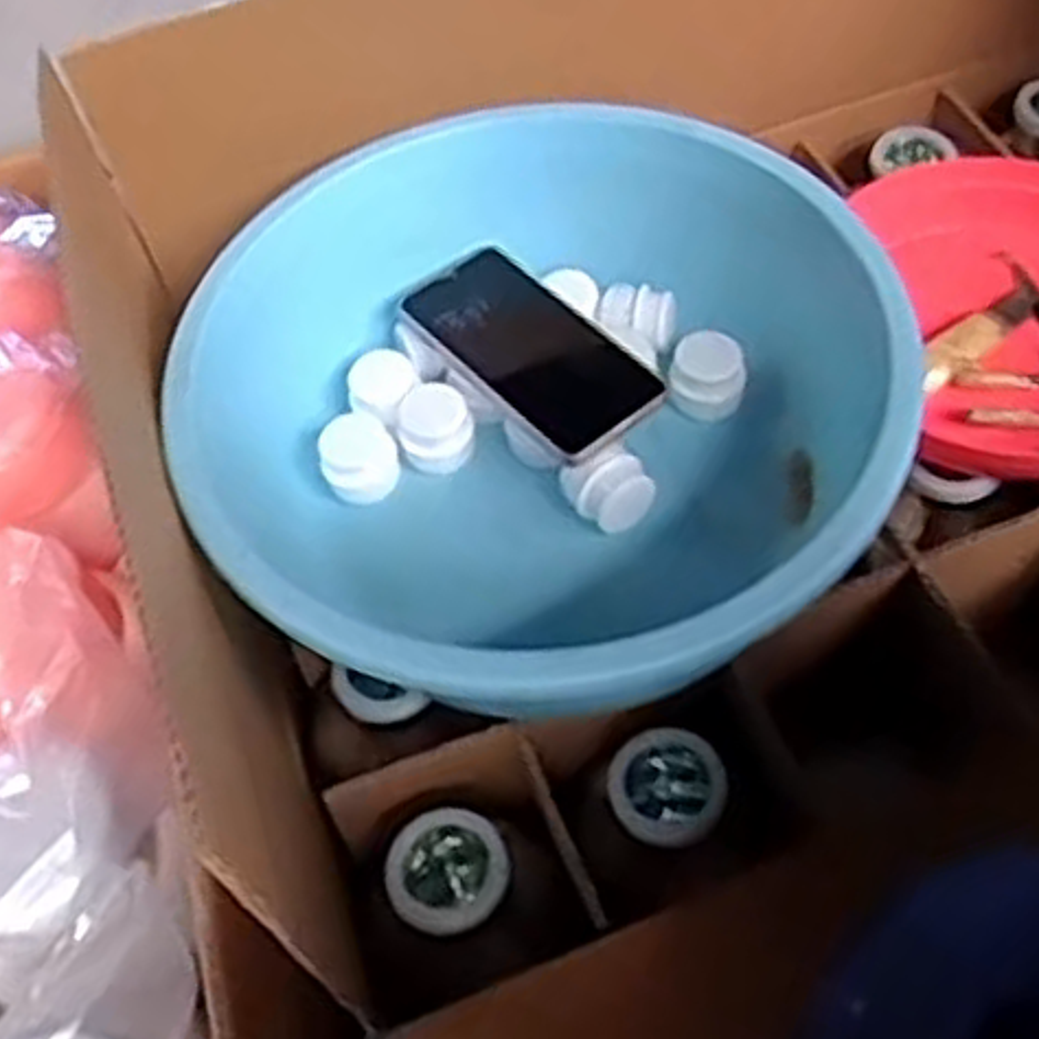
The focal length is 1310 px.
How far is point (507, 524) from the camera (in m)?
0.618
